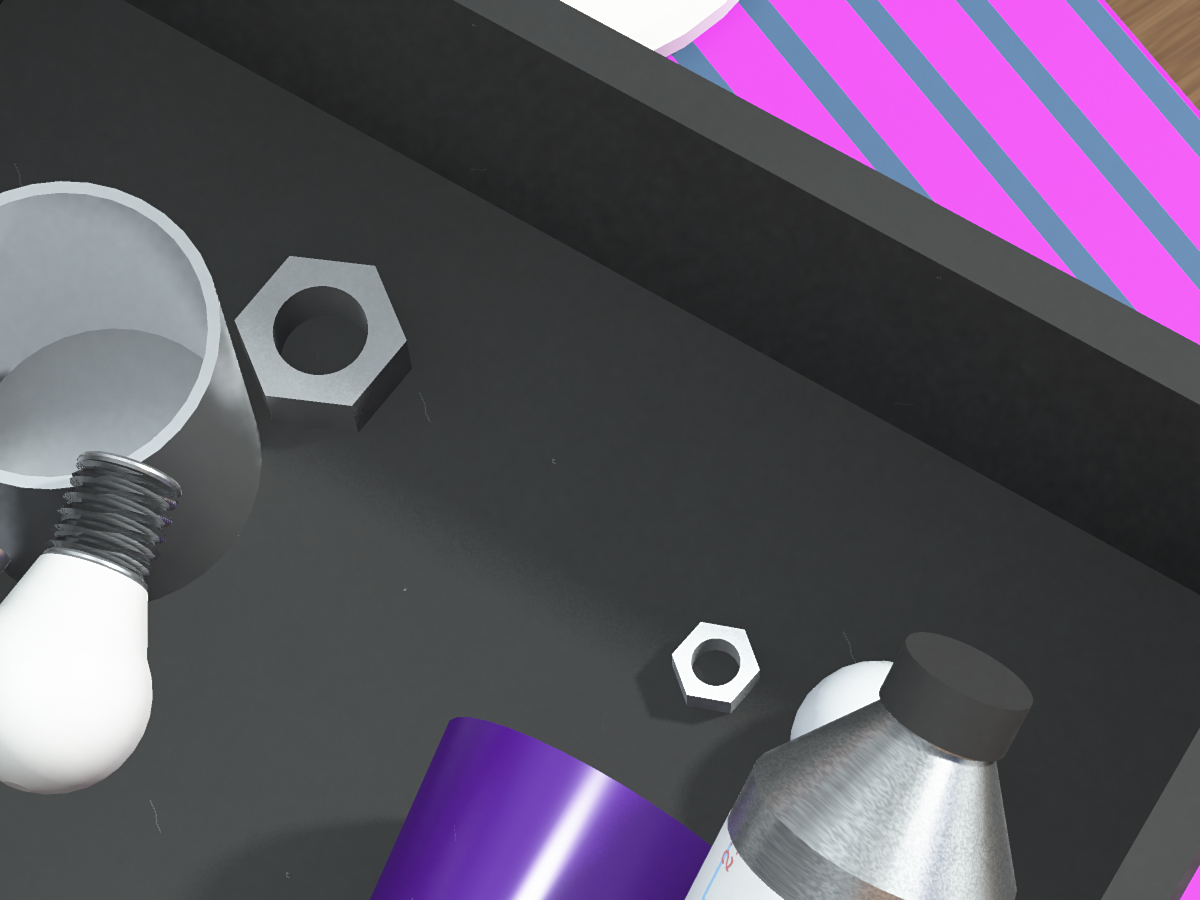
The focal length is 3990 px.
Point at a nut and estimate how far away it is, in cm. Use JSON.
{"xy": [303, 302], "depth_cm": 102.6}
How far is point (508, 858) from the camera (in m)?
0.900
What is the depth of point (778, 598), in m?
1.009
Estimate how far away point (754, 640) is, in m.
1.006
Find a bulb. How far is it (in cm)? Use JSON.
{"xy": [83, 631], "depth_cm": 88.5}
